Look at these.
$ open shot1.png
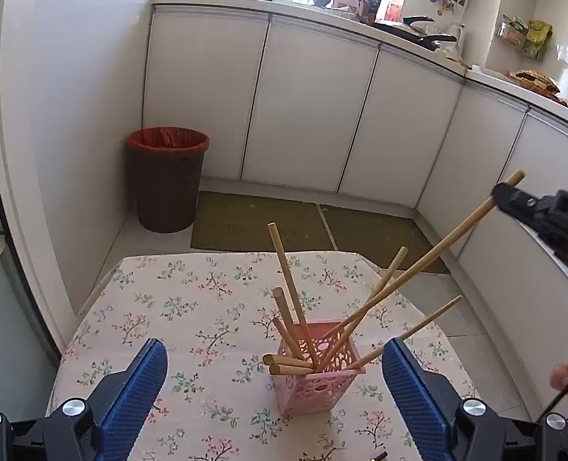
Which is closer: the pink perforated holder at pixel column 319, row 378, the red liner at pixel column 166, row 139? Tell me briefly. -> The pink perforated holder, it seems.
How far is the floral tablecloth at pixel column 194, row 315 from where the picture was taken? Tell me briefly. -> The camera is 441 millimeters from the floral tablecloth at pixel column 194, row 315.
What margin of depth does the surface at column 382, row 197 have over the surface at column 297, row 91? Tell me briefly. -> The surface at column 382, row 197 is farther by 307 millimeters.
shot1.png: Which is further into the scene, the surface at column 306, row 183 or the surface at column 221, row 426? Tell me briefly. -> The surface at column 306, row 183, I'd say.
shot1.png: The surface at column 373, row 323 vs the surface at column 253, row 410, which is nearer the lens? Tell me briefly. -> That's the surface at column 253, row 410.
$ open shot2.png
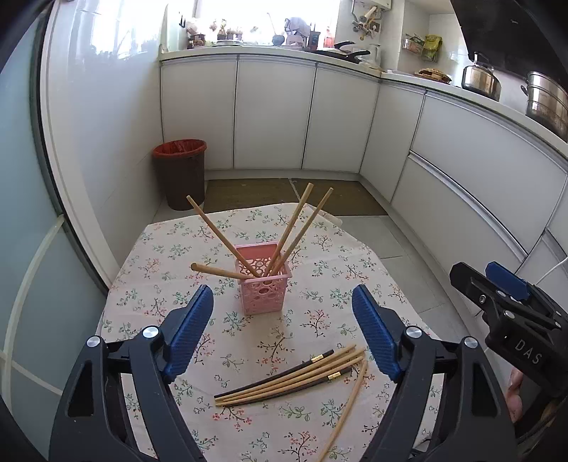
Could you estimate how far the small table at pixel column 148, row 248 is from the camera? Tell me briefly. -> Approximately 444 millimeters.
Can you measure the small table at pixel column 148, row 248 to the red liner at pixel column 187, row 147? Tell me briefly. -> Just about 755 millimeters.
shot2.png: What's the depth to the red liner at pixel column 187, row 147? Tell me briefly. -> It's 996 millimeters away.
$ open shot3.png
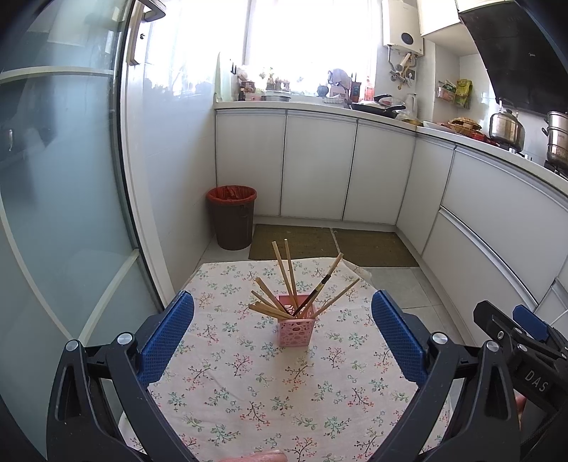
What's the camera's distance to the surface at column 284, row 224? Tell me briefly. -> 1453 millimeters, roughly.
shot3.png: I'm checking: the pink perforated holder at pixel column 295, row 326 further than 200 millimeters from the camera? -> yes
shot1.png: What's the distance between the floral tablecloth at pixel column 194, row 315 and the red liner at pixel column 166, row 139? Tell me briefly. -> 797 millimeters
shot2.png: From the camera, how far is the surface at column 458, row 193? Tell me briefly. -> It's roughly 642 millimeters from the lens.
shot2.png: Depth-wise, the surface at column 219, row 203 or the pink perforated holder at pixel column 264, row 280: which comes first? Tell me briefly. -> The pink perforated holder at pixel column 264, row 280, by the look of it.
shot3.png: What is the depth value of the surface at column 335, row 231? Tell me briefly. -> Maybe 1443 millimeters.
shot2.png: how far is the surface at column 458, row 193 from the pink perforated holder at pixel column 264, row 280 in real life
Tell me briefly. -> About 811 millimeters apart.
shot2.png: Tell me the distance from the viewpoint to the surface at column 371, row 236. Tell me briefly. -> That's 1009 millimeters.
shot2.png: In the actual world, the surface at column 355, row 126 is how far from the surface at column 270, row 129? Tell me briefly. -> Approximately 514 millimeters.
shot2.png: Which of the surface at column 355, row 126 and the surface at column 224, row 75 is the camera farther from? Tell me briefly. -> The surface at column 355, row 126, by depth.
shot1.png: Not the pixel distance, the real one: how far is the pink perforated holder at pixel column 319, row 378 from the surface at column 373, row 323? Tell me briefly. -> I'd say 248 millimeters.
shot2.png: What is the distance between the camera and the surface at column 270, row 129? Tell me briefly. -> The surface at column 270, row 129 sits about 1100 millimeters away.
